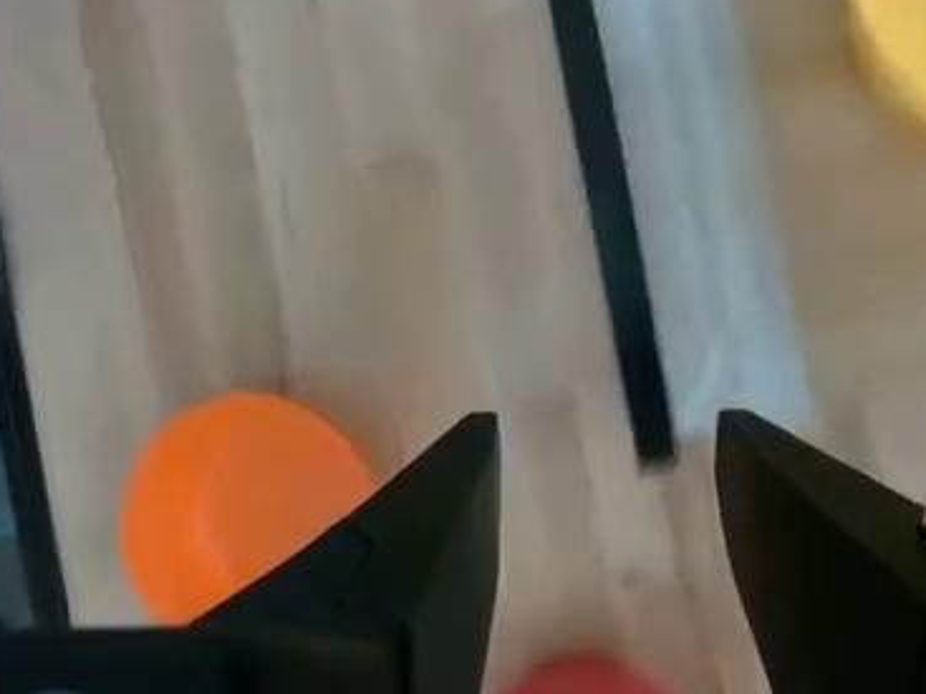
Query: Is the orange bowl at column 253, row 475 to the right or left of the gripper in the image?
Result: Left
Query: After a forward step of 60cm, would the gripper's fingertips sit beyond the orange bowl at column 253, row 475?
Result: Yes
